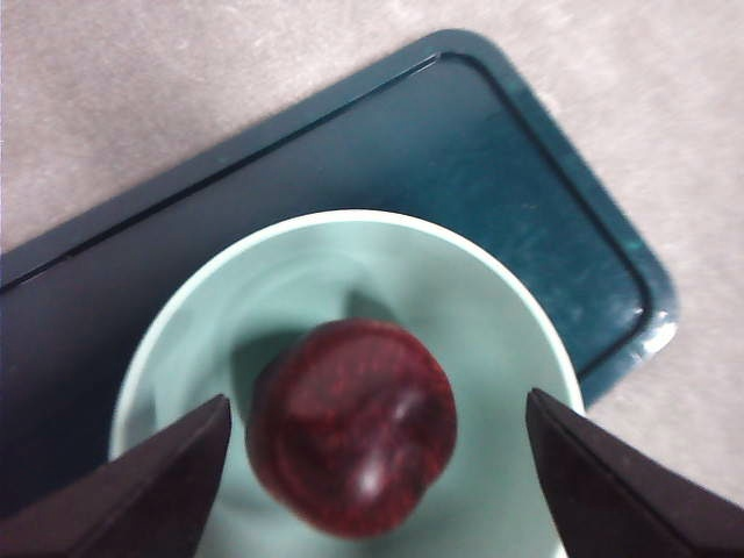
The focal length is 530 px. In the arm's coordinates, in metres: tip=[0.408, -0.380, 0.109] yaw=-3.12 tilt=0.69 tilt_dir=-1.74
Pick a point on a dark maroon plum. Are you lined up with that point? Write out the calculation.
Dark maroon plum: at (350, 426)
Going straight down, the gripper lands at: (375, 411)
Offset right in the image ≈ -0.007 m
Offset up in the image ≈ -0.004 m
Image right, in the arm's axes = (cos(yaw), sin(yaw)) = (cos(-3.12), sin(-3.12)) = (-1.000, -0.022)
Image up, in the arm's axes = (-sin(yaw), cos(yaw)) = (0.022, -1.000)
Move = offset right × image right + offset up × image up = -0.007 × (-1.000, -0.022) + (-0.004) × (0.022, -1.000) = (0.007, 0.004) m
Target = tip + move = (0.408, -0.380) + (0.007, 0.004) = (0.415, -0.376) m
Length of the move = √(0.007² + 0.004²) = 0.008 m
Lined up (within 0.02 m)? 0.008 < 0.02, so yes
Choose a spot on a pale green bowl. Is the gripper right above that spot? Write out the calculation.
Pale green bowl: at (488, 315)
Going straight down, the gripper lands at: (375, 411)
Offset right in the image ≈ 0.037 m
Offset up in the image ≈ 0.030 m
Image right, in the arm's axes = (cos(yaw), sin(yaw)) = (cos(-3.12), sin(-3.12)) = (-1.000, -0.022)
Image up, in the arm's axes = (-sin(yaw), cos(yaw)) = (0.022, -1.000)
Move = offset right × image right + offset up × image up = 0.037 × (-1.000, -0.022) + 0.030 × (0.022, -1.000) = (-0.036, -0.031) m
Target = tip + move = (0.408, -0.380) + (-0.036, -0.031) = (0.372, -0.411) m
Length of the move = √((-0.036)² + (-0.031)²) = 0.048 m
Lined up (within 0.02 m)? 0.048 ≥ 0.02, so no
